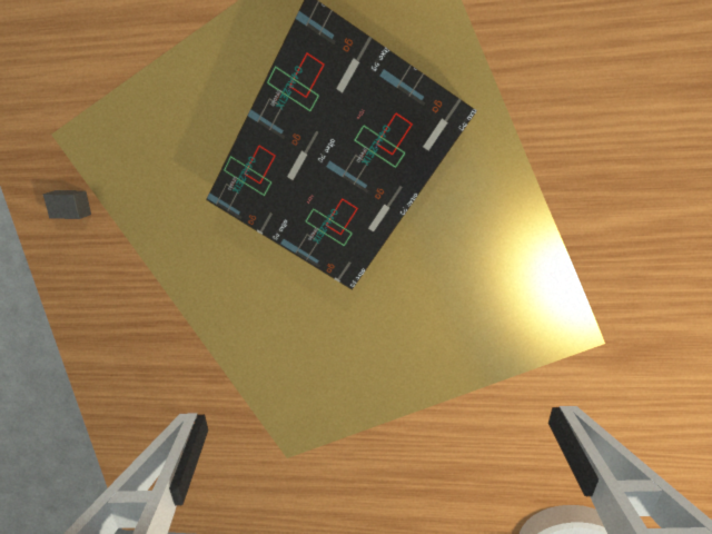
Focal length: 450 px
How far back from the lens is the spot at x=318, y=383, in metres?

Roughly 0.380 metres.

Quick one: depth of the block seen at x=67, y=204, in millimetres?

Roughly 329 millimetres.

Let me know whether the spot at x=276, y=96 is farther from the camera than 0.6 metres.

No.

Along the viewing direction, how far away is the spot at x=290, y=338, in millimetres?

Roughly 367 millimetres.

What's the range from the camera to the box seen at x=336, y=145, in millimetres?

Roughly 272 millimetres.

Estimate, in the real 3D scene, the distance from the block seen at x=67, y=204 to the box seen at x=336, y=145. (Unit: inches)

Roughly 8.2 inches.

